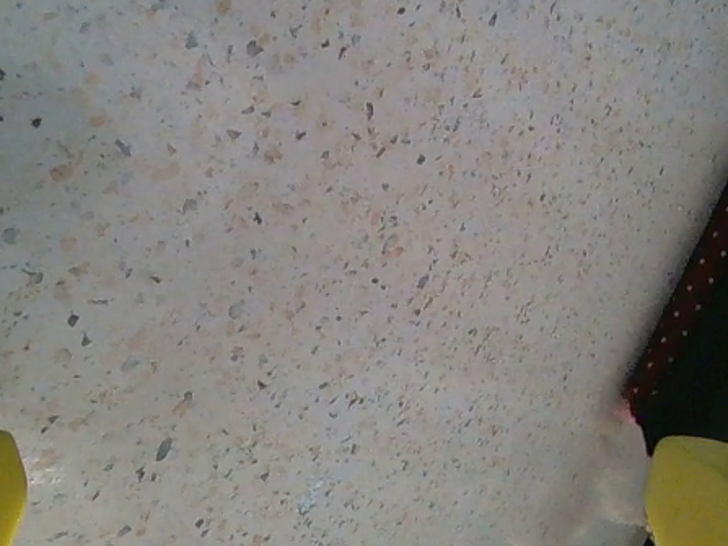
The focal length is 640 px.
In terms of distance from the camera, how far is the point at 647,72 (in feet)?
0.798

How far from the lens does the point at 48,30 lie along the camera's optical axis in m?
0.085

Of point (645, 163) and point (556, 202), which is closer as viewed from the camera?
point (556, 202)

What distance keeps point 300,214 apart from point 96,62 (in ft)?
0.183

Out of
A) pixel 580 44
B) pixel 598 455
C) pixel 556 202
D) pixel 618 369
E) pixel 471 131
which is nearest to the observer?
pixel 471 131

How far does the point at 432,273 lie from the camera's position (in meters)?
0.186

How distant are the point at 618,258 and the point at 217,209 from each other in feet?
0.752

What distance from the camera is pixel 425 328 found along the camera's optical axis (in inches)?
7.70

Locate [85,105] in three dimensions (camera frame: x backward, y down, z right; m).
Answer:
(-0.094, -0.026, -0.043)

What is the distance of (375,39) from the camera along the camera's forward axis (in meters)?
0.133

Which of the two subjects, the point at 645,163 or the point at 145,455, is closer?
the point at 145,455

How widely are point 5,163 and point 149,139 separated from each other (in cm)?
2.3

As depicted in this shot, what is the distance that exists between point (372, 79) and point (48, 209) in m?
0.073

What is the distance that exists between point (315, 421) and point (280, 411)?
0.016 meters

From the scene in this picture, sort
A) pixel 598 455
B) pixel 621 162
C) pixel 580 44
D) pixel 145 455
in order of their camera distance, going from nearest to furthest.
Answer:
pixel 145 455
pixel 580 44
pixel 621 162
pixel 598 455

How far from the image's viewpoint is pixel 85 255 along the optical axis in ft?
0.340

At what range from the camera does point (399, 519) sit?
9.28 inches

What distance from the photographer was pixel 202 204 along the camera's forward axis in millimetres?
117

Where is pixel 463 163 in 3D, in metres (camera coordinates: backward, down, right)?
(-0.175, -0.030, 0.027)

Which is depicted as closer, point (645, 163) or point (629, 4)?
point (629, 4)

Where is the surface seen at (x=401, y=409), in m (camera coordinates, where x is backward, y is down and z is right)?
(-0.205, 0.043, 0.012)

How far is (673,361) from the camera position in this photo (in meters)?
0.390

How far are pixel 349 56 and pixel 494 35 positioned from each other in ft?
0.172
